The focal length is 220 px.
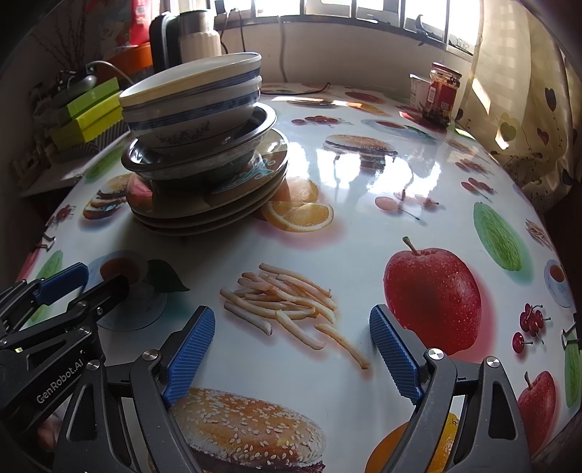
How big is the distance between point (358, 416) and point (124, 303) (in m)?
0.16

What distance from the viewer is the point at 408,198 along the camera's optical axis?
18.1cm

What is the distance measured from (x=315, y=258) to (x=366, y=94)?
525 millimetres

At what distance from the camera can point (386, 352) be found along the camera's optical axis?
0.09 metres

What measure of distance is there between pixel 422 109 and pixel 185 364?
0.57 metres

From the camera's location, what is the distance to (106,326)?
11.0cm

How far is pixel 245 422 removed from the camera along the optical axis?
0.08 m

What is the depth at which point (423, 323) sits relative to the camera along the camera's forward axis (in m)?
0.11

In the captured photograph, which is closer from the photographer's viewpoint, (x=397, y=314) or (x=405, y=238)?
(x=397, y=314)

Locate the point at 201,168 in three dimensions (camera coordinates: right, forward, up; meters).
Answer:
(-0.053, 0.121, 0.048)

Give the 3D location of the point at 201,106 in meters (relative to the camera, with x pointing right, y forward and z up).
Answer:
(-0.051, 0.102, 0.081)

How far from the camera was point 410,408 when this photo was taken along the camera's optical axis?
83 millimetres

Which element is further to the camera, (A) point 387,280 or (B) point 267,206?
(B) point 267,206

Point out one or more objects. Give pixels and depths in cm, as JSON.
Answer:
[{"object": "stacked blue-banded bowls", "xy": [193, 106], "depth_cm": 10.0}, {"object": "fruit-print counter", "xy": [364, 233], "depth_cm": 15.6}]

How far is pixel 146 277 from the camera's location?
0.14 meters

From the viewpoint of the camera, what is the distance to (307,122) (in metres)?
0.29

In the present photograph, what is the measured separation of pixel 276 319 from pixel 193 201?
0.299 feet
